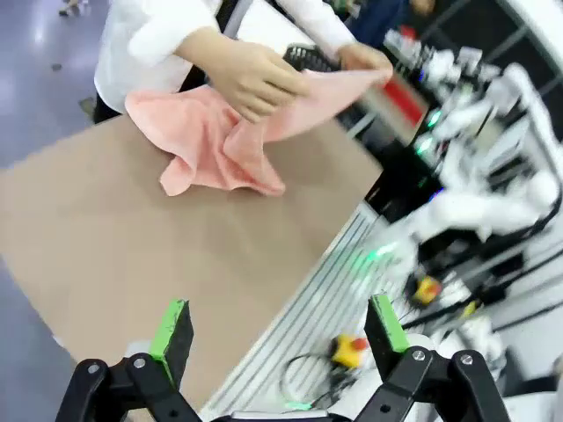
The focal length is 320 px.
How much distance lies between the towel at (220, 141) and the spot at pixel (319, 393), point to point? approximately 72.6 cm
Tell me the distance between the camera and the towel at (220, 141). approximately 80.9 cm
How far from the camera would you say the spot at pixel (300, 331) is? approximately 84.4 cm
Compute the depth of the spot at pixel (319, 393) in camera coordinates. approximately 77.2 cm
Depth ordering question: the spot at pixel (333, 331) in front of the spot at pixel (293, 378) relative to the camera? no
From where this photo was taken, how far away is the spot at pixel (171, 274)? approximately 58.7 cm
